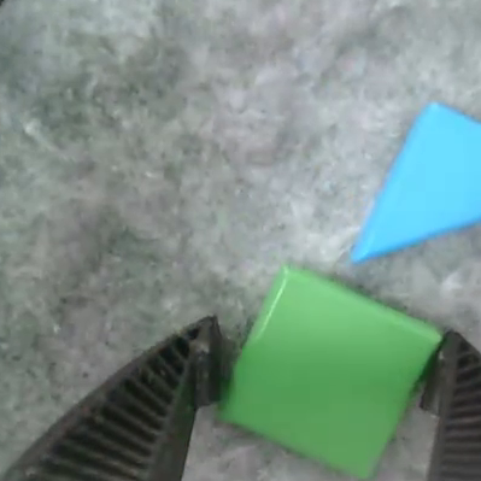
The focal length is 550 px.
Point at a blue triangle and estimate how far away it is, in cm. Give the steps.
Location: (458, 179)
Edges: (430, 104), (471, 223)
Span in the image = sqrt((471 - 430)^2 + (223 - 104)^2) = 126 px
True span ≈ 2.6 cm
Distance from the camera = focal length * true span / span in the image = 550 * 2.6 / 126 = 11.3 cm
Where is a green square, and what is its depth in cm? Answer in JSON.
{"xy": [332, 369], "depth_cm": 11.8}
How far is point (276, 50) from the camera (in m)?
0.118
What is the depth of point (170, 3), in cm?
11.9
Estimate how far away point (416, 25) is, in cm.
11.5
